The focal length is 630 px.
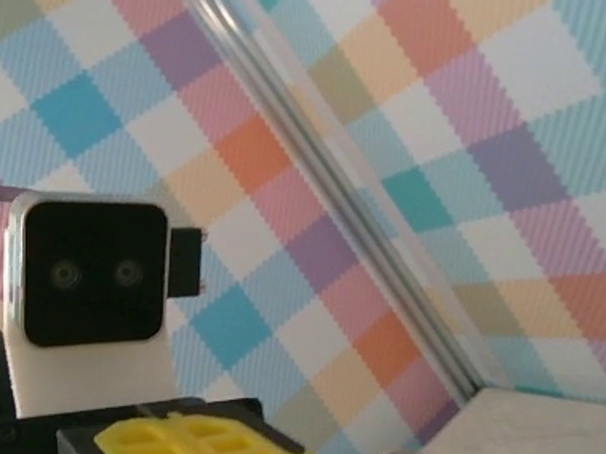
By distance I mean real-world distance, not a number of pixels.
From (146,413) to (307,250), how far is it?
75.1 centimetres

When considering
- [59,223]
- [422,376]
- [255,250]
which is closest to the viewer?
[59,223]

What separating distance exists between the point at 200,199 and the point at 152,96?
0.503 feet

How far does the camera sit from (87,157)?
2.637 ft

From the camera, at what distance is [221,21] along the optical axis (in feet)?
2.92

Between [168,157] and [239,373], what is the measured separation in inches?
12.20

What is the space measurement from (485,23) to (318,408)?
1.781ft

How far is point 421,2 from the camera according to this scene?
2.114ft

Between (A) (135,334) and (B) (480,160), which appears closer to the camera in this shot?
(A) (135,334)

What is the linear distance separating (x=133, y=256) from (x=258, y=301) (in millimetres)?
704

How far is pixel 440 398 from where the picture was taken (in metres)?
0.98

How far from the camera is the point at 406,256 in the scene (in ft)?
3.05

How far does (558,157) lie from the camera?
63.0 centimetres

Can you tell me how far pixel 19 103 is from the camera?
0.78 metres

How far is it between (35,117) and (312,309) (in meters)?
0.46

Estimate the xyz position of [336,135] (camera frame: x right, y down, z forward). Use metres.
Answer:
(0.043, -0.124, 0.881)

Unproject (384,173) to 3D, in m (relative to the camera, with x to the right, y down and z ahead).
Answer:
(0.105, -0.069, 0.855)

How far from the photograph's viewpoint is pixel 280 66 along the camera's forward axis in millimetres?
884

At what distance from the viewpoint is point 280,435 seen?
0.15 metres

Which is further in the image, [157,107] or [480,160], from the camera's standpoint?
[157,107]

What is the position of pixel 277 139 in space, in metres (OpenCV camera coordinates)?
(-0.039, -0.124, 0.920)

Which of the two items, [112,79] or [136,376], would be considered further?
[112,79]

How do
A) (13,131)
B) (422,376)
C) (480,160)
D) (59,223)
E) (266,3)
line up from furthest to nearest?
(422,376) → (266,3) → (13,131) → (480,160) → (59,223)
